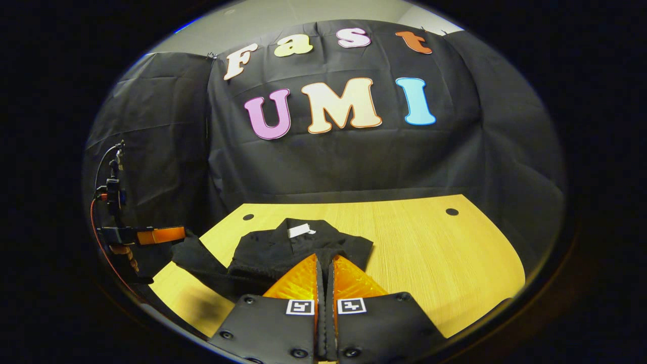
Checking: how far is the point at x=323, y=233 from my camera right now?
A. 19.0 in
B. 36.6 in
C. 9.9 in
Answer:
A. 19.0 in
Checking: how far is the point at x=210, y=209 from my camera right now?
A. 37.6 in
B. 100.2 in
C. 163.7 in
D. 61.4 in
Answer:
A. 37.6 in
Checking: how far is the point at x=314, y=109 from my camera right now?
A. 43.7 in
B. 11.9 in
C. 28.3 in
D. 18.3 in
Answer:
C. 28.3 in
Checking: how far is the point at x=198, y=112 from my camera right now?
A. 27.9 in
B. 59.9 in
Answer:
A. 27.9 in
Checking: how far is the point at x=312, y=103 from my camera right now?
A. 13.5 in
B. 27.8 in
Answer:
B. 27.8 in
